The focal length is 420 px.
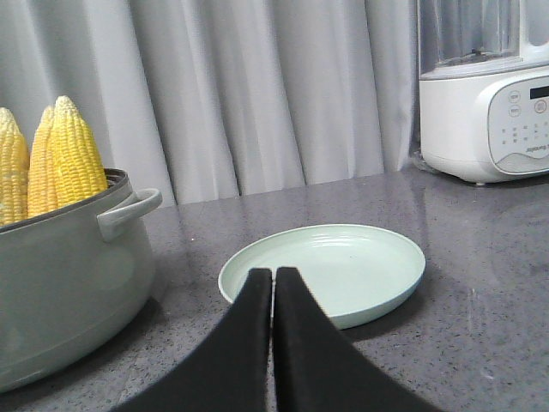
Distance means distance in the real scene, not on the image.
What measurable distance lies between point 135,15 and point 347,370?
0.796 m

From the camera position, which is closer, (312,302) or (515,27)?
(312,302)

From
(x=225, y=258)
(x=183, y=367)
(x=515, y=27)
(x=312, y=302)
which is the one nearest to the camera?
(x=183, y=367)

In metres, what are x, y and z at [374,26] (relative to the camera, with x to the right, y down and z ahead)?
(0.178, -0.298, 0.759)

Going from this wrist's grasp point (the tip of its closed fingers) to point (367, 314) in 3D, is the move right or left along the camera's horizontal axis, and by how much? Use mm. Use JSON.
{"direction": "right", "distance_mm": 72}

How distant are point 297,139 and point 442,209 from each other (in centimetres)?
31.7

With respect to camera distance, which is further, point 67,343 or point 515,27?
point 515,27

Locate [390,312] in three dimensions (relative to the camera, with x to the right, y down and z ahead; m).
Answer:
(0.100, 0.102, 0.368)

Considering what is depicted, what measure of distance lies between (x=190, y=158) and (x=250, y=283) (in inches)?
29.16

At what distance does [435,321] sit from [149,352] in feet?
0.793

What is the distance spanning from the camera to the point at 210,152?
79.8 centimetres

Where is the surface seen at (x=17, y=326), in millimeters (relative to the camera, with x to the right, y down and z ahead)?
(-186, 96, 309)

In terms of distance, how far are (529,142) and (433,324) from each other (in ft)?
1.253

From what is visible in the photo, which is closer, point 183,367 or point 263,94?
point 183,367

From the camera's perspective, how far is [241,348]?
0.076m

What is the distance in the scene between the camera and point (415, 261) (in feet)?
1.303

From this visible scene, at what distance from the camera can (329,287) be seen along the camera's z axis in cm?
41.3

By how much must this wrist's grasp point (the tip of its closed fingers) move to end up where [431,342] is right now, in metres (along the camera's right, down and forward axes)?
(0.119, 0.083, 0.205)

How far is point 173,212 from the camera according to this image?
30.83 inches

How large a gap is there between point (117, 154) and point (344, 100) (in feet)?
1.422

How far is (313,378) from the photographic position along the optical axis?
0.067m

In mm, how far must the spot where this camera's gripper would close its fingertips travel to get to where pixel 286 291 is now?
22

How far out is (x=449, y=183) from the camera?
27.43 inches

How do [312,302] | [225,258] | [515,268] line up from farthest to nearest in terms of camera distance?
[225,258]
[515,268]
[312,302]

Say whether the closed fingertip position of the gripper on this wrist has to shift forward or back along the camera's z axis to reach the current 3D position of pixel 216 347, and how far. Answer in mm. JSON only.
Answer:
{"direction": "back", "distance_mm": 44}

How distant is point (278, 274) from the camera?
11.1 centimetres

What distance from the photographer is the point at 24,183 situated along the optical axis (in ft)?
1.505
